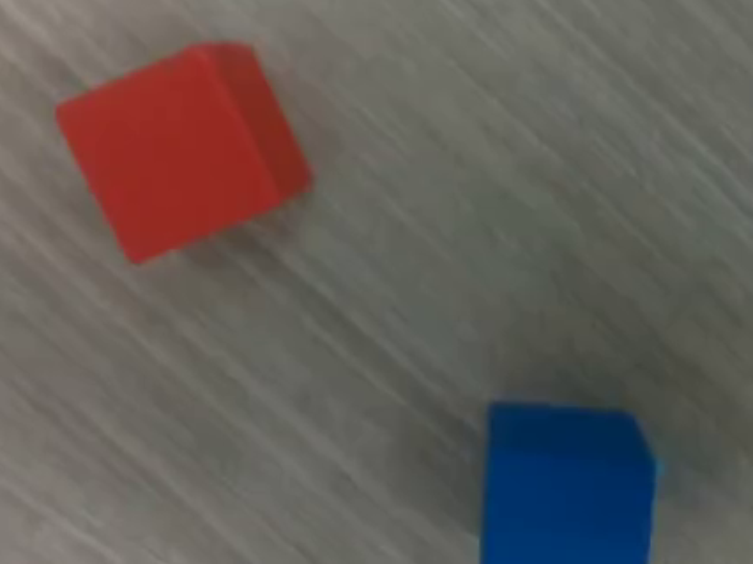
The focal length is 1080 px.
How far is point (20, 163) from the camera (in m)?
0.18
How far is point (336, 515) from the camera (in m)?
0.19
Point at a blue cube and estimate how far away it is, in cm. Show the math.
Location: (571, 471)
Edges: (486, 503), (651, 514)
Apparent size = √((651 - 486)² + (514 - 503)²) = 165 px
True size ≈ 2.5 cm
Depth = focal length × true size / apparent size = 1080 × 2.5 / 165 = 16.4 cm
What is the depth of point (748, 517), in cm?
19.3
